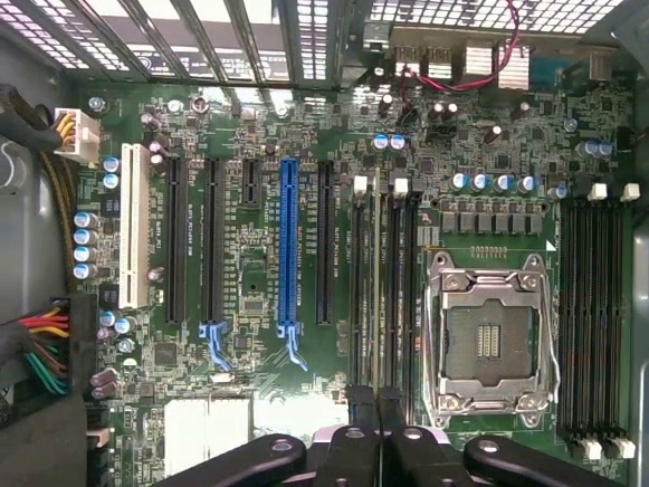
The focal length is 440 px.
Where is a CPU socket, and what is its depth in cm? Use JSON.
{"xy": [487, 352], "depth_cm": 25.5}
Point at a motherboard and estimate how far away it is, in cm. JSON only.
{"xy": [292, 248], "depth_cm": 24.5}
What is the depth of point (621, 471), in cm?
26.6
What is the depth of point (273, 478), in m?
0.091
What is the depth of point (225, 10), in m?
0.174
